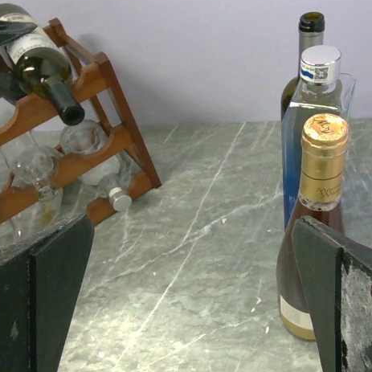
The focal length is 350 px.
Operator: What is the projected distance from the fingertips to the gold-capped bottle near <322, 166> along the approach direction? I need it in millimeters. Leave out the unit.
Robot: 75
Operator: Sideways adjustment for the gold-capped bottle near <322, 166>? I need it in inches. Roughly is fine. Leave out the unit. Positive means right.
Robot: 3
